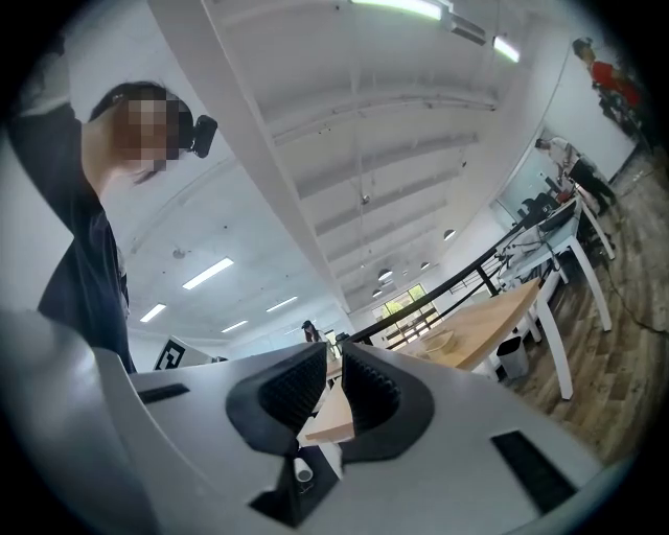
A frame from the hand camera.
What is the distance between the camera and the spot at pixel (279, 265)? Reply in plain English.
Answer: Depth: 4.73 m.
How far is the spot at pixel (232, 334) from where the picture was taken? Reply in plain English.
Answer: Approximately 5.76 m.
How far off is the spot at pixel (279, 265) from the spot at pixel (263, 194)? Reply in plain English.
Answer: About 3.80 m, straight-line.
